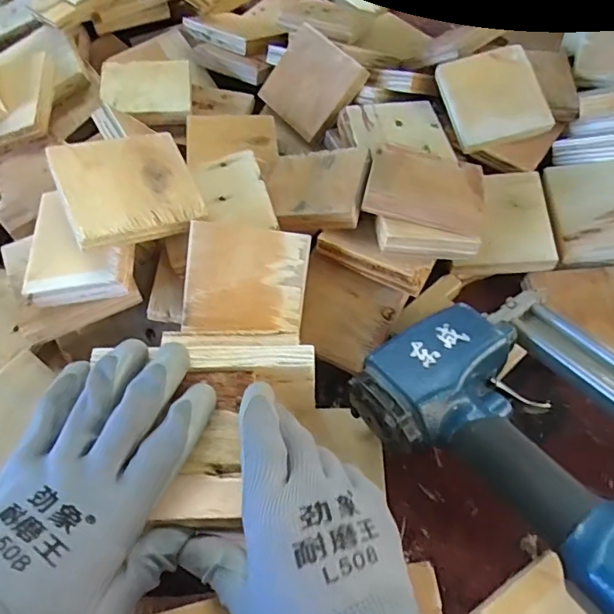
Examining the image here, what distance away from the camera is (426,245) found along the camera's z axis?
377 mm

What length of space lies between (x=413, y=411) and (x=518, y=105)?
309 millimetres

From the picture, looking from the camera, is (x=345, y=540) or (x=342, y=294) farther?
(x=342, y=294)

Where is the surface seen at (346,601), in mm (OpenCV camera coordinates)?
(17, 126, 219)

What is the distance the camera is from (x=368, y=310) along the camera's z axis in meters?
0.396

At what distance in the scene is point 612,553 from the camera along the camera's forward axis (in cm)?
25.3

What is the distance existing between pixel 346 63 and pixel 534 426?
35.9 cm

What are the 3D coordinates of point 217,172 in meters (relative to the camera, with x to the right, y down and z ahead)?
(-0.070, -0.106, 0.401)

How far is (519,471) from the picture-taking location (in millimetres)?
296

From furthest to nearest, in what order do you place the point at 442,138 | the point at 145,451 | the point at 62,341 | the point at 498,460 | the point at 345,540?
the point at 442,138
the point at 62,341
the point at 498,460
the point at 145,451
the point at 345,540

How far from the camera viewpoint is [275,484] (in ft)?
0.830

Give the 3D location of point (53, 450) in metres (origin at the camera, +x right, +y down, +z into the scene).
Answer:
(-0.136, 0.077, 0.274)

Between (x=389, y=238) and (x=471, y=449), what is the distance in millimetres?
156

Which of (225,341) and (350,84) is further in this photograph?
(350,84)

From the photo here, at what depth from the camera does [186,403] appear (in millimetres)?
292

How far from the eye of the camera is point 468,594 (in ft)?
1.097

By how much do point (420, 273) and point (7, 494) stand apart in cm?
29.3

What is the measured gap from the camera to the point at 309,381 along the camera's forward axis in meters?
0.337

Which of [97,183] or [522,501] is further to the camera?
[97,183]

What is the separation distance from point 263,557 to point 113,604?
0.080m

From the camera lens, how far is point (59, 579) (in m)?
0.228

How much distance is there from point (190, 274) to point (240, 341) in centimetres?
6.2

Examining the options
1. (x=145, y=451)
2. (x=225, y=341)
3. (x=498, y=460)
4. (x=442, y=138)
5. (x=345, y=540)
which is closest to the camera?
(x=345, y=540)
